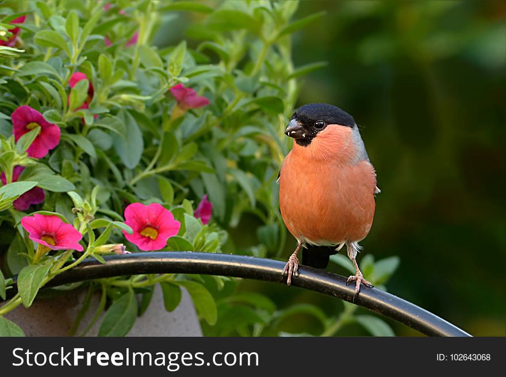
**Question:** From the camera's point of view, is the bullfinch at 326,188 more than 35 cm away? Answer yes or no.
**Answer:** Yes.

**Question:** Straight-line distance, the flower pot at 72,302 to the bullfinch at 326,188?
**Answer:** Estimated: 18 cm.

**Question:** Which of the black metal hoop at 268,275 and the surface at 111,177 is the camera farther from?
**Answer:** The surface at 111,177 is farther.

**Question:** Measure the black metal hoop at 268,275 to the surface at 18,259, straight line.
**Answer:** ~15 cm

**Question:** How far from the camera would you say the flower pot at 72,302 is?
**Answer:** Somewhere near 70 cm.

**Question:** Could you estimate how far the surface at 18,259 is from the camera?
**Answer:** 67 cm or so.

